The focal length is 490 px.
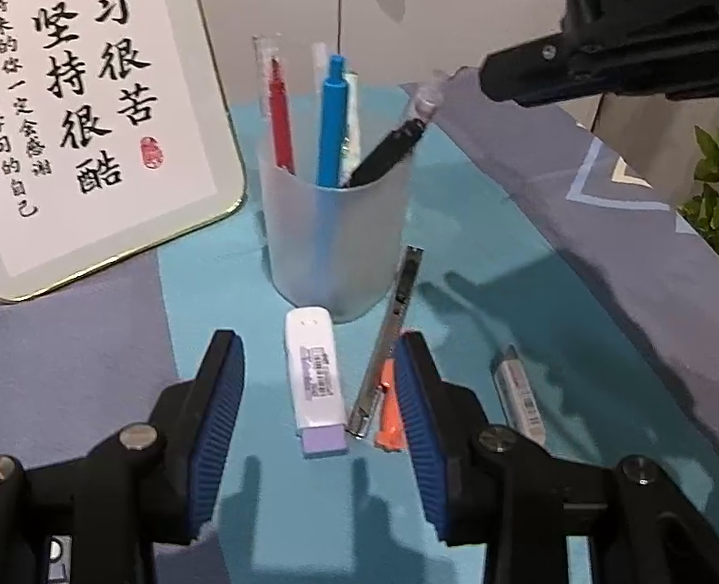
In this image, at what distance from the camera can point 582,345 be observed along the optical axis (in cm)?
26.8

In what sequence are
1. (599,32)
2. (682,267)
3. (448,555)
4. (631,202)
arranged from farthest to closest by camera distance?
(631,202) → (682,267) → (448,555) → (599,32)

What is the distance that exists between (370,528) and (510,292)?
16.6 centimetres

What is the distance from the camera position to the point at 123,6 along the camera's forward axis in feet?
0.760

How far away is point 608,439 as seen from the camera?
0.227 meters

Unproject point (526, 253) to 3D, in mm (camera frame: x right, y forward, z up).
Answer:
(114, 317, 24)

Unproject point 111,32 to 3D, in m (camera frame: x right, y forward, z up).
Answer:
(-0.149, 0.234, 0.152)

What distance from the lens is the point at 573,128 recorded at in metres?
0.432

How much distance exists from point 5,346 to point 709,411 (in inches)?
16.65

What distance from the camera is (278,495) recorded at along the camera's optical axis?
20.5cm

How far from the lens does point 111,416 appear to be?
220mm

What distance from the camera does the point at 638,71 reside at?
0.465 feet

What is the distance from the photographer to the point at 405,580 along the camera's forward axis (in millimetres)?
182

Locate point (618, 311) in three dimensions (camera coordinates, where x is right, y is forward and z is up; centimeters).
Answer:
(16.9, 28.7, -1.8)

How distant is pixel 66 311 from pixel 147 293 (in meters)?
0.053

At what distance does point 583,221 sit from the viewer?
342mm

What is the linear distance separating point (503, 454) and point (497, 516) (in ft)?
0.042

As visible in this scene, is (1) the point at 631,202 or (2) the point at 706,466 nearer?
(2) the point at 706,466

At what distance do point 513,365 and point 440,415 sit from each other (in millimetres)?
161

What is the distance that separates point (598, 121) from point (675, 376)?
80.7 cm

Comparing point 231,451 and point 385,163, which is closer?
point 385,163

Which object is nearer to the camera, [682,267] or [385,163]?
[385,163]

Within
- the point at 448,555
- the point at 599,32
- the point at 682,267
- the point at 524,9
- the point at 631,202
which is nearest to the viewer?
the point at 599,32
